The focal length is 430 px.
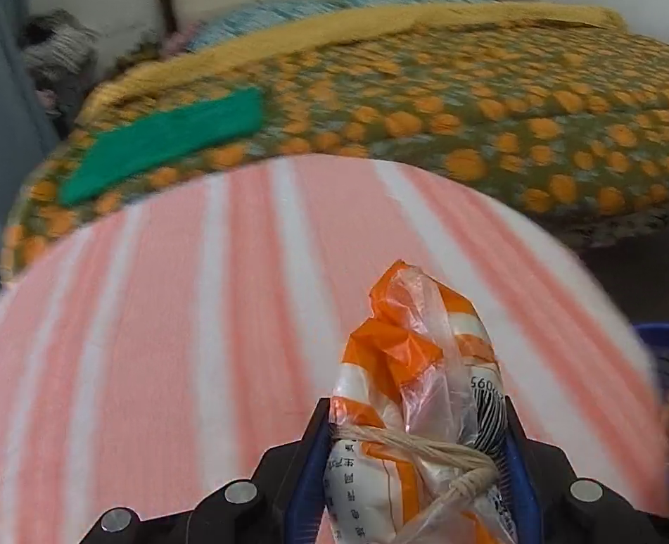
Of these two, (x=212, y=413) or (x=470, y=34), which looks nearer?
(x=212, y=413)

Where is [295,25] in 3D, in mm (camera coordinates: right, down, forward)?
(-166, -838, 1305)

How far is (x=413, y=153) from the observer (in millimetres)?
559

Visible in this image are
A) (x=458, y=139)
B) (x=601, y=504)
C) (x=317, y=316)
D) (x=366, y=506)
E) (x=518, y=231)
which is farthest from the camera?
(x=458, y=139)

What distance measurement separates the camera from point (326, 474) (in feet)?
0.302

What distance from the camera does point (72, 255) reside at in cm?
46.6

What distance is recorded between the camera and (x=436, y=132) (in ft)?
1.869

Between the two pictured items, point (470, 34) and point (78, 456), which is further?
point (470, 34)

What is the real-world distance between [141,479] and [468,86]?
68.3 centimetres

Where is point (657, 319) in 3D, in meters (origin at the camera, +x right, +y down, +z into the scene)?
(0.722, 0.095, 0.772)

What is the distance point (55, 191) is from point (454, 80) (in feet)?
2.276

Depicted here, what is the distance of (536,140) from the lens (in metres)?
0.567

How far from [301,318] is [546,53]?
0.915 metres

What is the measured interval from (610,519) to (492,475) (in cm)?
3.2

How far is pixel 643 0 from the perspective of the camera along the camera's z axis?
4.892 feet

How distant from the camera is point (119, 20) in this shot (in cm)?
194.1

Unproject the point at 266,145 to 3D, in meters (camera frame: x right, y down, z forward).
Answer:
(-0.096, -0.173, 0.572)

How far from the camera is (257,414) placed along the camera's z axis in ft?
0.835

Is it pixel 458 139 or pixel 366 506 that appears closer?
pixel 366 506

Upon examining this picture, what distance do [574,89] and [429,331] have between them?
717 mm

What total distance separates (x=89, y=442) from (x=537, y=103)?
70.8cm

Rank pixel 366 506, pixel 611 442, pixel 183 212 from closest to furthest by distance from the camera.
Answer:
pixel 366 506
pixel 611 442
pixel 183 212

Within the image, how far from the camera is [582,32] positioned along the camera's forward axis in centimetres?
105.9
